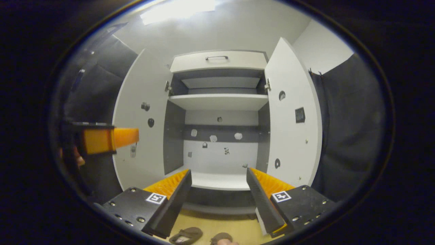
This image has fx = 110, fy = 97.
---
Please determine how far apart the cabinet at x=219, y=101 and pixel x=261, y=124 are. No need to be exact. 30 cm.
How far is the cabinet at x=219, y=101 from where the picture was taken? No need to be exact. 53 cm.
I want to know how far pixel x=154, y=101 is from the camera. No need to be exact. 38 cm.
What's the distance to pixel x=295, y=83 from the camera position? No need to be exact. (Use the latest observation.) 22 cm.
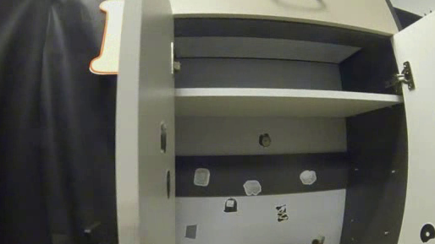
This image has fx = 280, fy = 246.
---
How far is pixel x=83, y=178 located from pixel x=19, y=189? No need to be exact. 20 cm.
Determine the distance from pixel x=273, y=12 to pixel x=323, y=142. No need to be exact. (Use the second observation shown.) 44 cm.
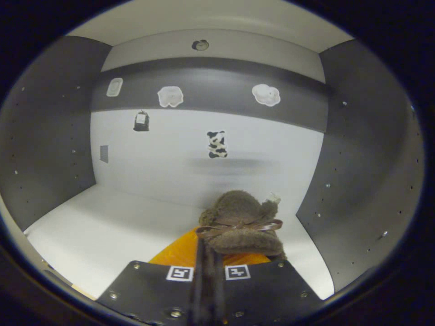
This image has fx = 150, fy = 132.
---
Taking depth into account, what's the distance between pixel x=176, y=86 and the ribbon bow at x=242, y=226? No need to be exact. 27 cm.
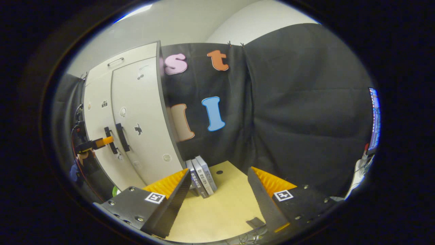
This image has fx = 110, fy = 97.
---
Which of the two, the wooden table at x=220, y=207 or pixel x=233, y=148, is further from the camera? Pixel x=233, y=148.
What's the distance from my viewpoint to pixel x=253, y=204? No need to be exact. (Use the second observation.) 68 cm.
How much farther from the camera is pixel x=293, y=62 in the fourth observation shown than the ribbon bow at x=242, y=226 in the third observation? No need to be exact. 41 cm.
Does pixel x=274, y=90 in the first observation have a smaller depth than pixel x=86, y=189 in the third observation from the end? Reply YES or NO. YES.
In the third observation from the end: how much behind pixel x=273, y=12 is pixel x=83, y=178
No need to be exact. 25 cm.
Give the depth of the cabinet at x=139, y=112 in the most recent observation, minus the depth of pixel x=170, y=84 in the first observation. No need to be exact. -10 cm.
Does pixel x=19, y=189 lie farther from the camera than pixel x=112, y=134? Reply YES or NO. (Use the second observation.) NO.
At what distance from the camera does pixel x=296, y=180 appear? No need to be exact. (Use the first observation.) 19 cm.
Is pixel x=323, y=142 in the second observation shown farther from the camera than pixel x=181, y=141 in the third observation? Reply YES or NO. YES.
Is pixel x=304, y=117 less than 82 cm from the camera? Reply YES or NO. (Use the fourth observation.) YES.
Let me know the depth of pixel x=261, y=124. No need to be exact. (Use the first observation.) 63 cm.
